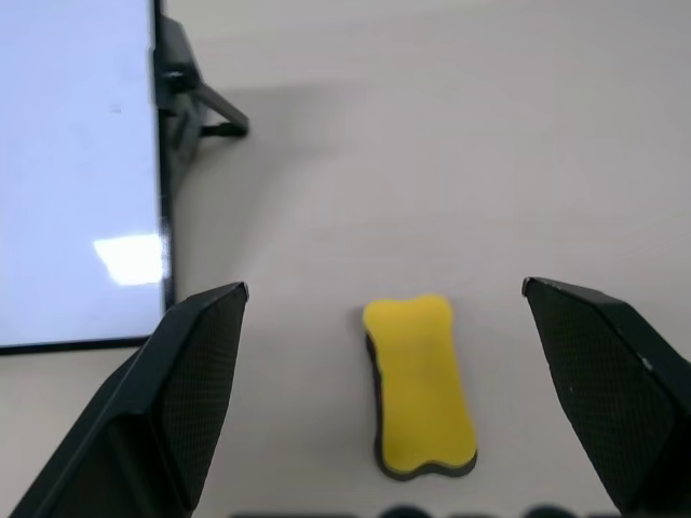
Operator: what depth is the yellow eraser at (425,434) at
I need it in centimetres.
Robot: 16.1 centimetres.
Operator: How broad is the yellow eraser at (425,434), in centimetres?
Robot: Somewhere near 3.4 centimetres.
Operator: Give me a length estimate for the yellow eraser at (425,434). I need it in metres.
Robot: I'd put the yellow eraser at (425,434) at 0.069 metres.
